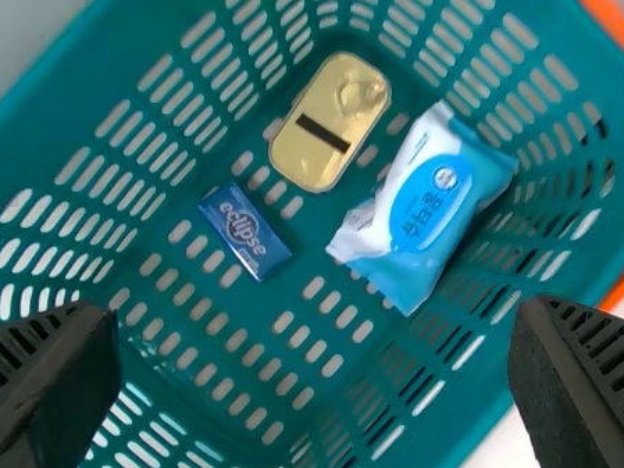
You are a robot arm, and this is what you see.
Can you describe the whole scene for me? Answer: A camera looks down into a teal slotted basket holding a gold tin, a small dark blue pack labelled "eclipse", and a blue and white soft packet. Two dark gripper fingers show at the lower left and lower right edges, and bits of orange are visible at the right side.
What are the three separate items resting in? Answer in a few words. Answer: A teal plastic basket with slots
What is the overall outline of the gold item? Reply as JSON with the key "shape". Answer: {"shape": "rounded rectangle"}
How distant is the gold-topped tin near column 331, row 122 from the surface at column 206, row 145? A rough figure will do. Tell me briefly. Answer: About 4 inches.
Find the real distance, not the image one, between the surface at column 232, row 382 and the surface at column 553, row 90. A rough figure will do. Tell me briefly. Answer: Estimated: 13 inches.
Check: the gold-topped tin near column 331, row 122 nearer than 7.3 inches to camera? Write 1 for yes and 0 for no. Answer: 0
